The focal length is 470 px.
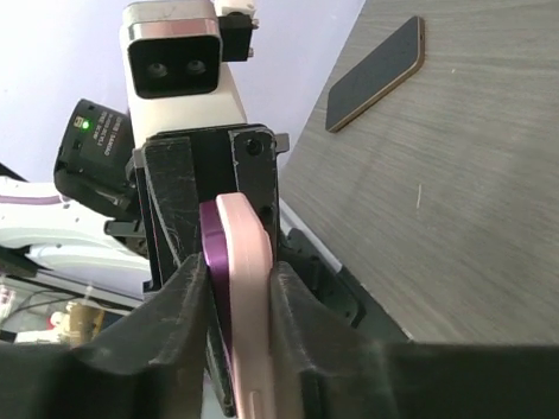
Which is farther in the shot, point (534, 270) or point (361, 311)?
point (361, 311)

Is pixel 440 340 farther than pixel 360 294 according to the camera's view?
No

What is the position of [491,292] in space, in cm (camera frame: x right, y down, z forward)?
(14.5, 5.7, 32.5)

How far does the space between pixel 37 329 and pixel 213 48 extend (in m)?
1.281

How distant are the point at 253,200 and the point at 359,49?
48.0cm

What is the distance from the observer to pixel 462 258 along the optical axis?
359 mm

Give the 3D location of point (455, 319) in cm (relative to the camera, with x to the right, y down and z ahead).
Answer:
(12.7, 8.0, 34.4)

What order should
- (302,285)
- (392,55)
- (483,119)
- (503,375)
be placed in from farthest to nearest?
(392,55) > (483,119) > (302,285) > (503,375)

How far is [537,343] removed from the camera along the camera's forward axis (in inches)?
11.75

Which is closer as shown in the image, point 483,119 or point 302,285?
point 302,285

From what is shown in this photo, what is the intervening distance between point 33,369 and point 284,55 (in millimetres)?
729

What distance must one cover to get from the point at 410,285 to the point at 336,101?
0.994 ft

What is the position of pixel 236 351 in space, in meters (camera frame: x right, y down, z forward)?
(-0.012, 0.040, 0.128)

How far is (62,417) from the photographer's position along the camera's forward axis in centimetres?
4.0

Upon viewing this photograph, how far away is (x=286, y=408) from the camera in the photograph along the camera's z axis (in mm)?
94

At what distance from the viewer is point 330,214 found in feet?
1.802

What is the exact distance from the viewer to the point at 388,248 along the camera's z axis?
437 millimetres

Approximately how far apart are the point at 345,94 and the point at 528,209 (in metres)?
0.324

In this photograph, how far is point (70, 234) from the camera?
0.416 metres

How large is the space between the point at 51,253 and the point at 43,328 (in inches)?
35.80

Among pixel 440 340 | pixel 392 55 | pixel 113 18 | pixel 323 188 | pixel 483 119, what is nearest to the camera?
pixel 440 340

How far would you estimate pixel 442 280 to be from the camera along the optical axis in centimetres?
36.7

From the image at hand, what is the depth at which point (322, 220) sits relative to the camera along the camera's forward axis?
22.12 inches
